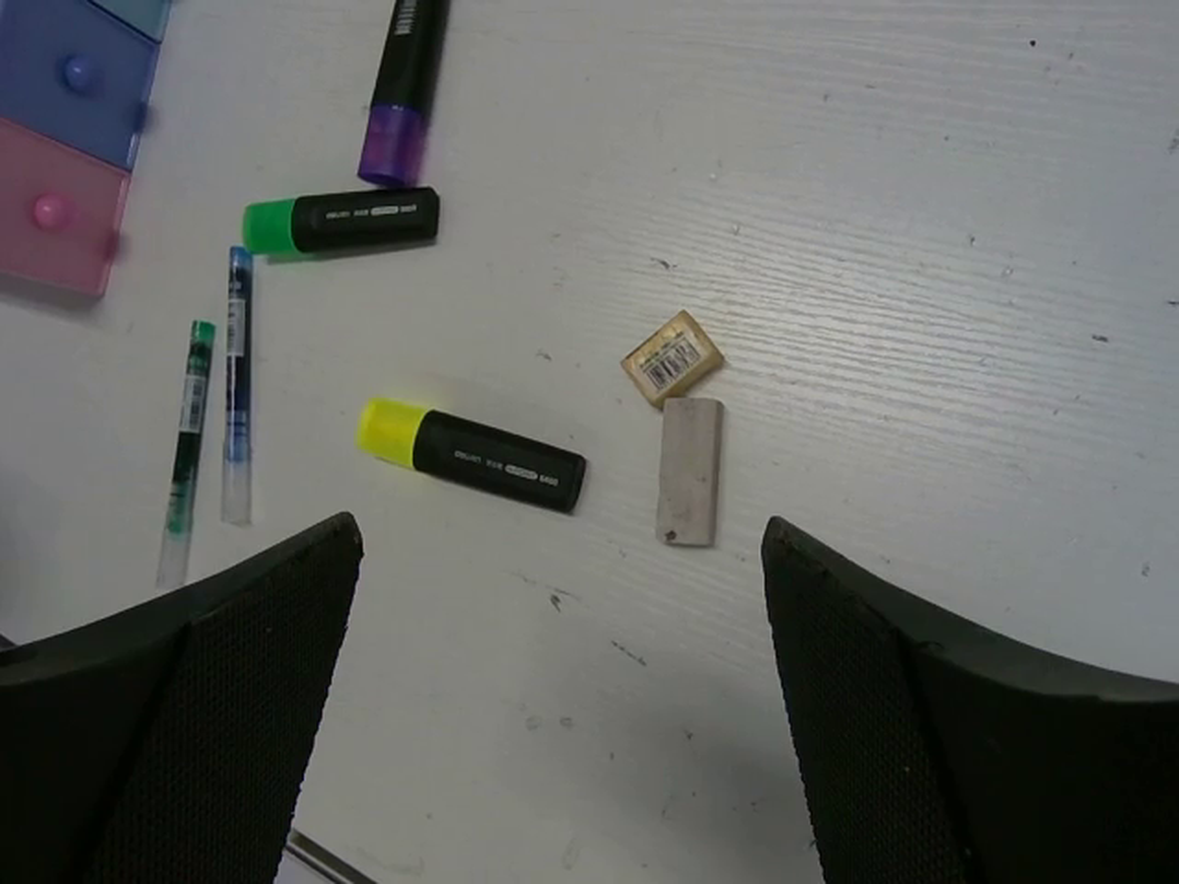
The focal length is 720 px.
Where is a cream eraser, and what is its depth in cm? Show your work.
Position in the image: (677, 354)
Endpoints: (637, 387), (706, 334)
Apparent size = sqrt((706 - 637)**2 + (387 - 334)**2) = 87 px
Actual size ~ 3.2 cm
Depth = focal length * actual size / apparent size = 720 * 3.2 / 87 = 26.5 cm
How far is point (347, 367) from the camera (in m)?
0.345
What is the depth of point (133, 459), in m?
0.399
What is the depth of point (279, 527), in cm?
35.5
